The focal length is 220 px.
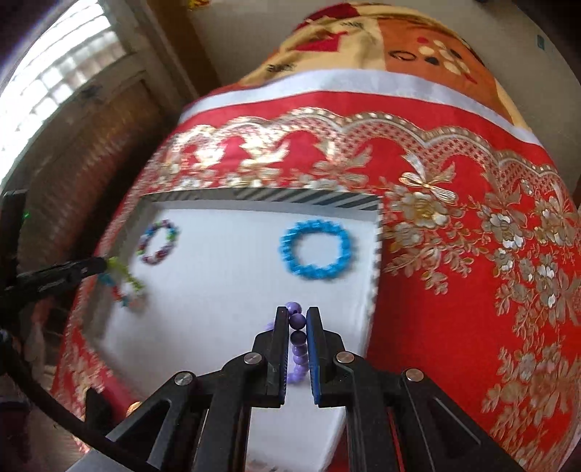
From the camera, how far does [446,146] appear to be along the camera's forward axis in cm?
20.1

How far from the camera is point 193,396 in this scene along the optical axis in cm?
6.0

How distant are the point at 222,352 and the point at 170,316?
3.03 inches

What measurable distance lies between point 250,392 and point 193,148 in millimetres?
397

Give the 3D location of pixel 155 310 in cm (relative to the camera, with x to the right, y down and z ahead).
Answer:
(-15.4, 6.0, 21.3)

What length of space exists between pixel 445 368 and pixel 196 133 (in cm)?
48.3

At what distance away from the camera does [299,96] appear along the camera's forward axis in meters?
0.27

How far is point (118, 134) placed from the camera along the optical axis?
1.264ft

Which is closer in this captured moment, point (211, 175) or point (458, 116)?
point (458, 116)

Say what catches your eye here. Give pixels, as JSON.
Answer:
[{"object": "purple bead bracelet", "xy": [298, 321]}, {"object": "charm bracelet", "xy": [123, 279]}, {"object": "blue bracelet", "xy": [316, 250]}, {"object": "multicoloured bracelet", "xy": [157, 247]}]

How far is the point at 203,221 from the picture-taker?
25.5 cm

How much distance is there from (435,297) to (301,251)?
0.12 m

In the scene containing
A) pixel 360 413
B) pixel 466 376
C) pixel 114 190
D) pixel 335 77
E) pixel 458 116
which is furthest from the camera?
pixel 114 190

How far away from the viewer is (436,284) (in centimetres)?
16.0

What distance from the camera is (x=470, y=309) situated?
0.14 metres

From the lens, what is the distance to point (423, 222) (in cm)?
18.9

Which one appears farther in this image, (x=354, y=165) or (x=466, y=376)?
(x=354, y=165)

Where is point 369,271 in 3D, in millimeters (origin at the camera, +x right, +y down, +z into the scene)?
(63, 11, 176)
